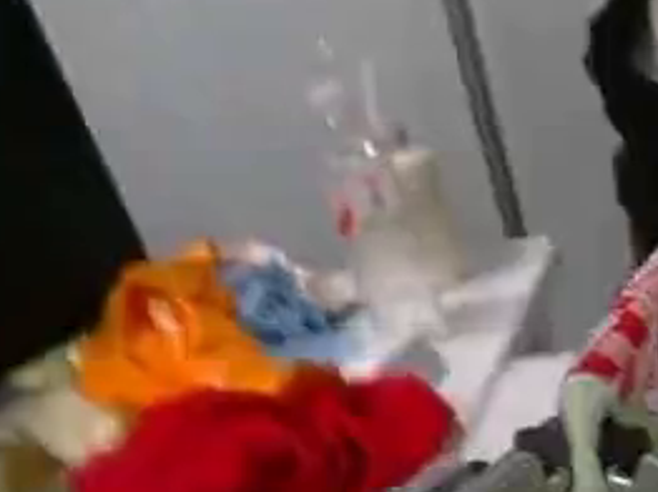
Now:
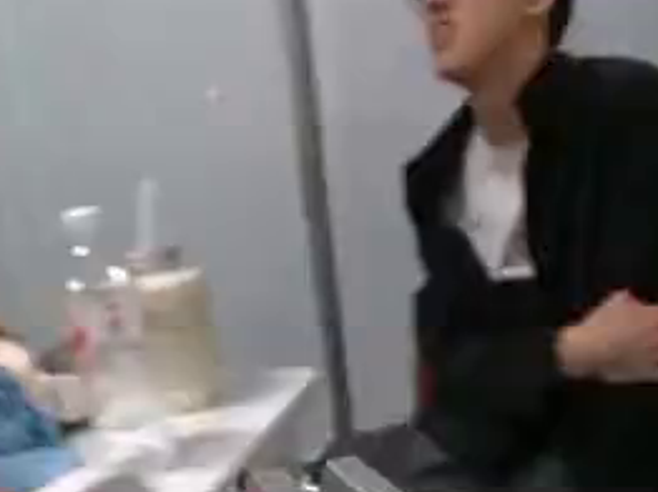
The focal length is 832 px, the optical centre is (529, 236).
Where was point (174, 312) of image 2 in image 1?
[419, 188]
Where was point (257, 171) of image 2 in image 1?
[418, 75]
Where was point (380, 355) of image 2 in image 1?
[566, 241]
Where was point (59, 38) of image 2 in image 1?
out of view
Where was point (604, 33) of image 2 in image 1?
out of view
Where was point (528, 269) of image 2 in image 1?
out of view
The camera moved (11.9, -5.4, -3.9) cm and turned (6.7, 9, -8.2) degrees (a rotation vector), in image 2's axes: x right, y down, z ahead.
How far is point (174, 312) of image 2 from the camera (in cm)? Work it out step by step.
Same point in image 1: (419, 188)
Lens distortion: small
Without the rotation = (419, 188) rotated by (-6.7, -9, 8.2) degrees = (284, 260)
Shift in x = 284 − 174 = 110 px
Pixels from centre = 284 − 529 = -245 px
Depth = (focal length × move right − pixels from centre × move ahead) ÷ shift = (832 × 11.9 − (-245) × (-3.9)) ÷ 110 = (9900.8 − 955.5) ÷ 110 = 8945.3 ÷ 110 = 81.3 cm
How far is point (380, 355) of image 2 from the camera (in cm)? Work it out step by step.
Same point in image 1: (566, 241)
Lens distortion: small
Without the rotation = (566, 241) rotated by (-6.7, -9, 8.2) degrees = (427, 335)
Shift in x = 427 − 380 = 47 px
Pixels from centre = 427 − 529 = -102 px
Depth = (focal length × move right − pixels from centre × move ahead) ÷ shift = (832 × 11.9 − (-102) × (-3.9)) ÷ 47 = (9900.8 − 397.8) ÷ 47 = 9503 ÷ 47 = 202.2 cm
